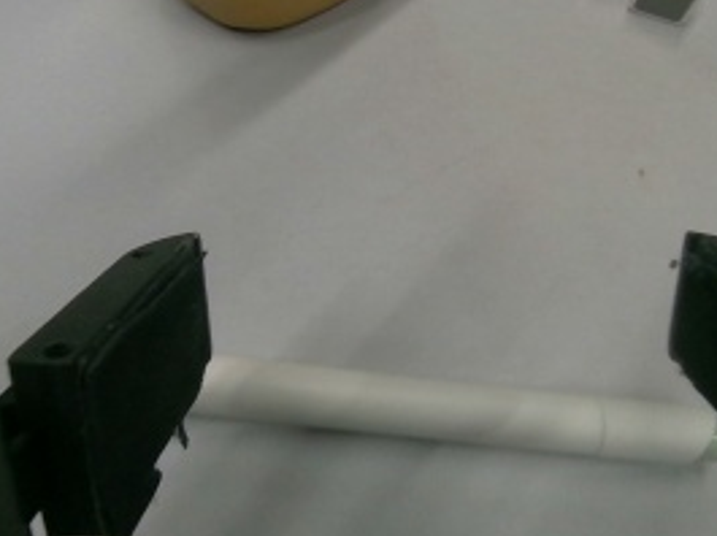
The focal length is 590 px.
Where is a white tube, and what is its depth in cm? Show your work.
Location: (439, 410)
Edge pixels: (459, 442), (465, 386)
Apparent size = √((465 − 459)² + (442 − 386)²) = 56 px
Actual size ≈ 1.2 cm
Depth = focal length × actual size ÷ apparent size = 590 × 1.2 ÷ 56 = 12.6 cm
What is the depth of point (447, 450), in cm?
12.9
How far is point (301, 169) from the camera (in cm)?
16.4
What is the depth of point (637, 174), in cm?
17.2
